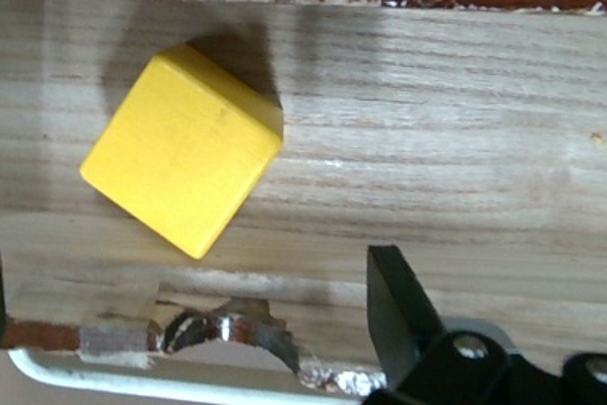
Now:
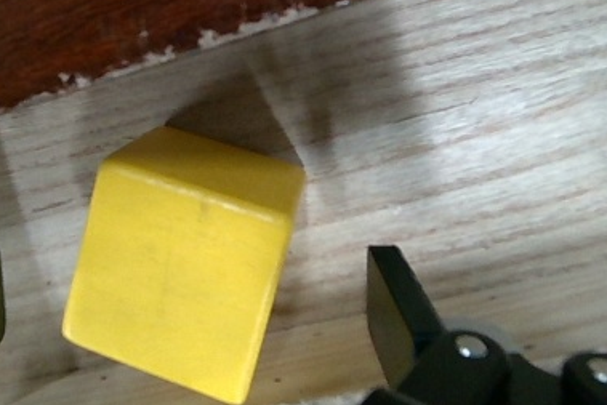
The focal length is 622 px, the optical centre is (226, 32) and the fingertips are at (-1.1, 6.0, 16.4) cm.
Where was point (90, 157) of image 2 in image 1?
[114, 49]
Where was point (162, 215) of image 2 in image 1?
[190, 109]
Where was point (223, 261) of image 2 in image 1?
[223, 155]
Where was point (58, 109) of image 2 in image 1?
[102, 2]
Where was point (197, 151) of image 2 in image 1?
[215, 71]
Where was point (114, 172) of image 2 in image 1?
[162, 65]
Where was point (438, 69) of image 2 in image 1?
[407, 71]
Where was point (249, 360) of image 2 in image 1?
[215, 229]
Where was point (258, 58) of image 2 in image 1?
[277, 17]
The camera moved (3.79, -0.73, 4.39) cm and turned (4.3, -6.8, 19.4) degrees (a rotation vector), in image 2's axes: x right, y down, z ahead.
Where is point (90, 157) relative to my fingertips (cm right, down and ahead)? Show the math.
In image 1: (114, 49)
Lens distortion: small
Without the rotation = (114, 49) rotated by (-4.3, 6.8, -19.4) degrees = (207, 118)
Parallax in x = 207 - 90 = 117 px
Pixels from centre = 207 - 226 = -19 px
Depth = (focal length × move right - pixels from centre × move ahead) / parallax = (622 × 3.79 - (-19) × 4.39) / 117 = (2357.38 - (-83.41)) / 117 = 2440.79 / 117 = 20.9 cm
Right of the camera = (x - centre x) × depth / focal length = (90 - 226) × 20.9 / 622 = -4.6 cm
Down from the camera = (y - centre y) × depth / focal length = (157 - 32) × 20.9 / 622 = 4.2 cm
From the fingertips = (right, down, depth) - fingertips = (-4.6, 4.2, 20.9) - (-1.1, 6.0, 16.4) = (-3.5, -1.8, 4.5) cm
Would closing now pinch that exact spot? no
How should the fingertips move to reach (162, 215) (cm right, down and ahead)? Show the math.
In image 1: (190, 109)
Lens distortion: small
Without the rotation = (190, 109) rotated by (-4.3, 6.8, -19.4) degrees = (299, 152)
Parallax in x = 299 - 162 = 137 px
Pixels from centre = 299 - 226 = 73 px
Depth = (focal length × move right - pixels from centre × move ahead) / parallax = (622 × 3.79 - 73 × 4.39) / 137 = (2357.38 - 320.47) / 137 = 2036.91 / 137 = 14.9 cm
Right of the camera = (x - centre x) × depth / focal length = (162 - 226) × 14.9 / 622 = -1.5 cm
Down from the camera = (y - centre y) × depth / focal length = (215 - 32) × 14.9 / 622 = 4.4 cm
From the fingertips = (right, down, depth) - fingertips = (-1.5, 4.4, 14.9) - (-1.1, 6.0, 16.4) = (-0.4, -1.6, -1.5) cm
Would closing now pinch that exact spot? maybe
